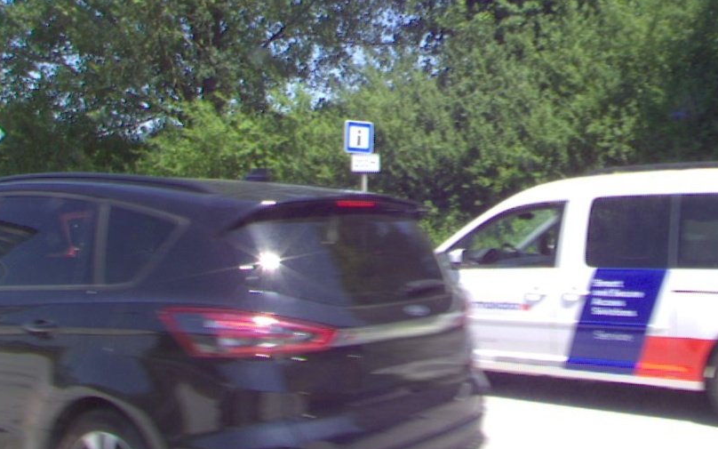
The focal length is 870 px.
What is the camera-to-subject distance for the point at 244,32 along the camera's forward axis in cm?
2453

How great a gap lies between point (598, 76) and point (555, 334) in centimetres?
880

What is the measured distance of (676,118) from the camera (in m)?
13.1

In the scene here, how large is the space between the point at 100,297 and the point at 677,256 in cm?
403

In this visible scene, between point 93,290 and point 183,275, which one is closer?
point 183,275

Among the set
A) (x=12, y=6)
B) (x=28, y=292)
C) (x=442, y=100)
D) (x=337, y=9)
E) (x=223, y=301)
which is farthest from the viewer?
(x=12, y=6)

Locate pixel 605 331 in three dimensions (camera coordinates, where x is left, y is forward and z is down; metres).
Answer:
(-1.88, 6.48, 0.77)

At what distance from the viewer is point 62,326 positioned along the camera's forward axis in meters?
3.77

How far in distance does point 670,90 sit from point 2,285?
36.6 ft

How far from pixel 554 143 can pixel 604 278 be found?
7799 mm

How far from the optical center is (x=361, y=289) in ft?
12.6

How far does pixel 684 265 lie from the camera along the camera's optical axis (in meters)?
6.12

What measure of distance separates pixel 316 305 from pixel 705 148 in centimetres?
1143

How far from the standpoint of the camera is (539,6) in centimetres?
1659

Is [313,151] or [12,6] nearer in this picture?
[313,151]

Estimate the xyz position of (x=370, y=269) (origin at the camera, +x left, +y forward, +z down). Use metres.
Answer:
(-0.06, 3.70, 0.18)

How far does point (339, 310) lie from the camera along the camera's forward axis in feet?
11.4

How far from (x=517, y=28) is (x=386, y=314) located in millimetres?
13846

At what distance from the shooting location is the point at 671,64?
13.3 m

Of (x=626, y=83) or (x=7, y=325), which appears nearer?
(x=7, y=325)

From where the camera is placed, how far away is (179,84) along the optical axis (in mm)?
22371

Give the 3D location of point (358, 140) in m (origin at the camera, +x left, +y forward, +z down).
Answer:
(-0.02, 12.37, -1.13)

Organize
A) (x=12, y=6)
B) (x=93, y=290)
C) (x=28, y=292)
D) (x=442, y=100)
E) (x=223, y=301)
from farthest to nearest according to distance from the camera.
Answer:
(x=12, y=6), (x=442, y=100), (x=28, y=292), (x=93, y=290), (x=223, y=301)
